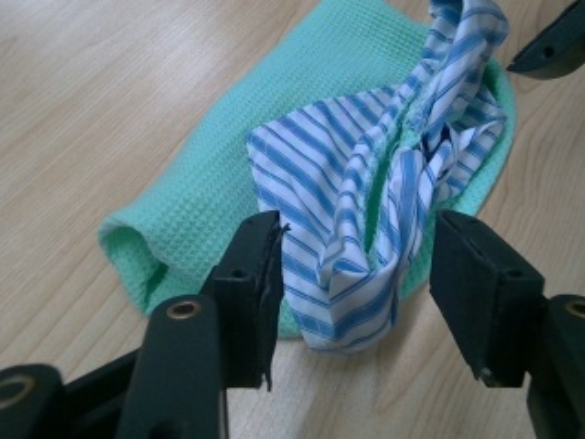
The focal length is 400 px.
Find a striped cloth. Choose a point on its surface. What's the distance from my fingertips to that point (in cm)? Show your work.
Where the fingertips would meet: pixel (350, 246), depth ≈ 11.4 cm
Striped cloth: pixel (377, 150), depth ≈ 16.1 cm
Forward = object depth - fingertip depth = 16.1 - 11.4 = 4.7 cm
Right of the fingertips ≈ 1.5 cm
Down from the fingertips ≈ -3.5 cm
Straight-line distance = √(forward² + right² + down²) = √(4.7² + 1.5² + (-3.5)²) = 6.0 cm
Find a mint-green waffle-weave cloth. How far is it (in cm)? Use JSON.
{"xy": [350, 52], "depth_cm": 19.1}
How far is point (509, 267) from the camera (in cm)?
7.3
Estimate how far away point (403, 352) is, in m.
0.14
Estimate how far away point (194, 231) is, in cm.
15.2
